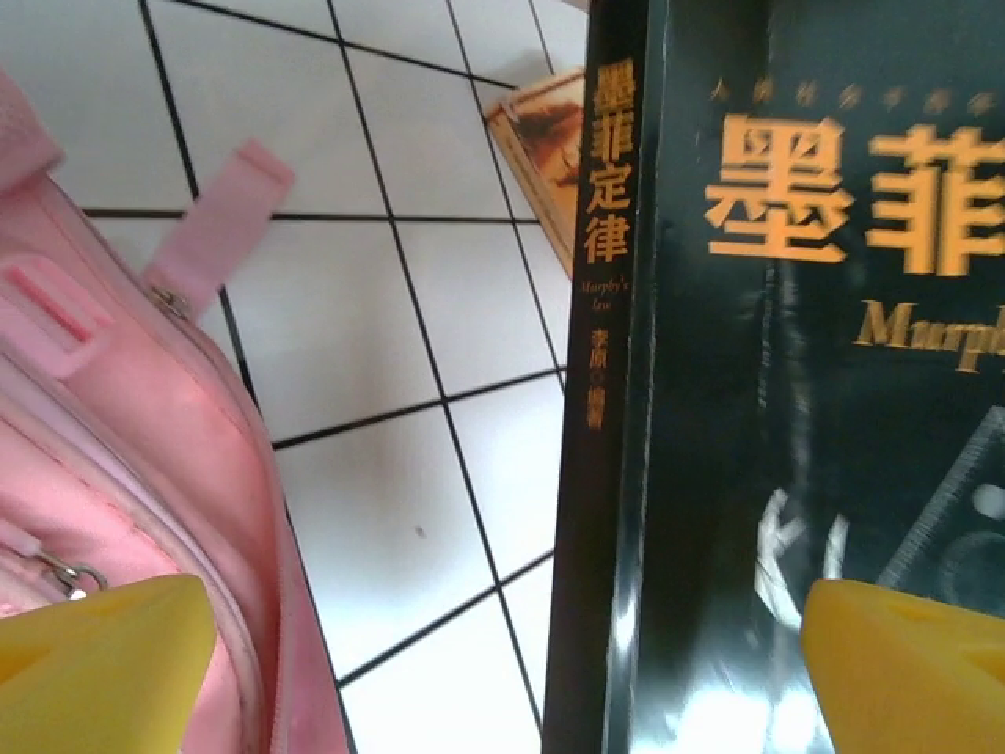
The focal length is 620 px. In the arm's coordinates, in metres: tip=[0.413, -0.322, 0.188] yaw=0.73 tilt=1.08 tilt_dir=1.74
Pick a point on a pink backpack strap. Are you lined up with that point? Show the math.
Pink backpack strap: at (222, 228)
Spot straight below the gripper: (142, 618)
Gap right in the image: about -0.001 m
Gap up in the image: about 0.153 m
Image right, in the arm's axes = (cos(yaw), sin(yaw)) = (cos(0.73), sin(0.73)) = (0.745, 0.667)
Image up, in the arm's axes = (-sin(yaw), cos(yaw)) = (-0.667, 0.745)
Move = gap right * image right + gap up * image up = -0.001 * (0.745, 0.667) + 0.153 * (-0.667, 0.745) = (-0.103, 0.113) m
New position = tip + move = (0.413, -0.322) + (-0.103, 0.113) = (0.310, -0.209) m
Length of the move = sqrt((-0.103)^2 + 0.113^2) = 0.153 m
Lined up (within 0.02 m)? 0.153 >= 0.02, so no
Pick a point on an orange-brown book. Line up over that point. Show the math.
Orange-brown book: at (536, 124)
Spot straight below the gripper: (142, 618)
Gap right in the image: about 0.169 m
Gap up in the image: about 0.307 m
Image right, in the arm's axes = (cos(yaw), sin(yaw)) = (cos(0.73), sin(0.73)) = (0.745, 0.667)
Image up, in the arm's axes = (-sin(yaw), cos(yaw)) = (-0.667, 0.745)
Move = gap right * image right + gap up * image up = 0.169 * (0.745, 0.667) + 0.307 * (-0.667, 0.745) = (-0.079, 0.341) m
New position = tip + move = (0.413, -0.322) + (-0.079, 0.341) = (0.334, 0.019) m
Length of the move = sqrt((-0.079)^2 + 0.341^2) = 0.350 m
Lined up already (within 0.02 m)? 0.350 >= 0.02, so no
